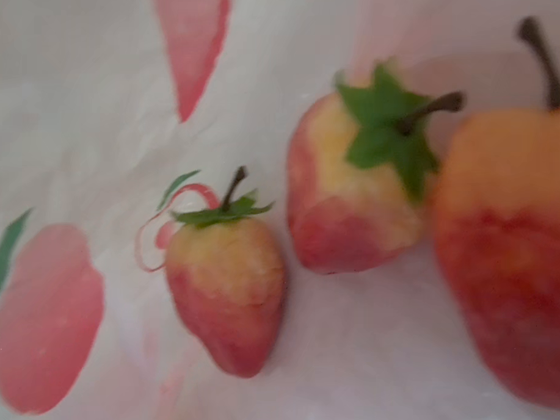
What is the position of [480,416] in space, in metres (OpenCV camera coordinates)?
(0.065, 0.063, 0.123)

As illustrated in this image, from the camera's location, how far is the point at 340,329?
0.553 ft

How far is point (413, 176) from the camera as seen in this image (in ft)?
0.42

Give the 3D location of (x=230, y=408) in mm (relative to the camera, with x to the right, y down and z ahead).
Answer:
(-26, 101, 215)

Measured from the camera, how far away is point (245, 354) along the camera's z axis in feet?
0.59

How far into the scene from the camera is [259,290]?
0.560 ft

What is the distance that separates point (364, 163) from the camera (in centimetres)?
12.6

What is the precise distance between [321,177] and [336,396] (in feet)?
0.29

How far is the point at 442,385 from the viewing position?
0.13m

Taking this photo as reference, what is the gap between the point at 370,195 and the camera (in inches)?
4.98

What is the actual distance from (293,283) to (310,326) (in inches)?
0.84

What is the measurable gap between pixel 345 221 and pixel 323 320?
0.06 meters

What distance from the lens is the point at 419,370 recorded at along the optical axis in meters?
0.14

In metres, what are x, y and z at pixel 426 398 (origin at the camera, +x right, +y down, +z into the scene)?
(0.052, 0.063, 0.137)

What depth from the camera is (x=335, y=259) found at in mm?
148
